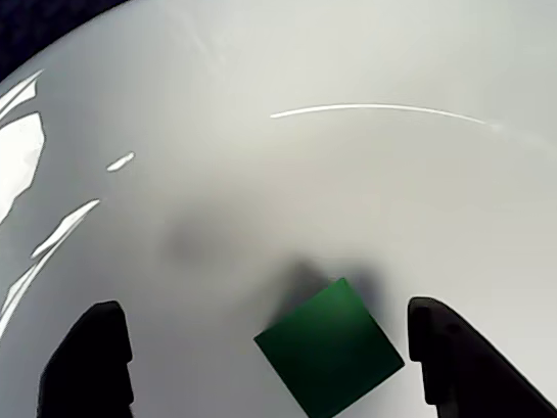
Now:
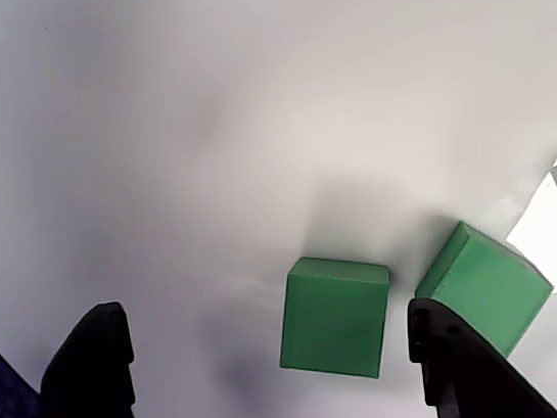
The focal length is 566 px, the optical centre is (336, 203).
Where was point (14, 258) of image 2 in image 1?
out of view
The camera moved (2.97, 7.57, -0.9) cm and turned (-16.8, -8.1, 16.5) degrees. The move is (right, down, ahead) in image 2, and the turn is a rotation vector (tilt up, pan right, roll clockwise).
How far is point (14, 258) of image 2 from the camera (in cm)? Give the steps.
In image 1: out of view, so can't triangulate
Estimated depth: about 14.8 cm
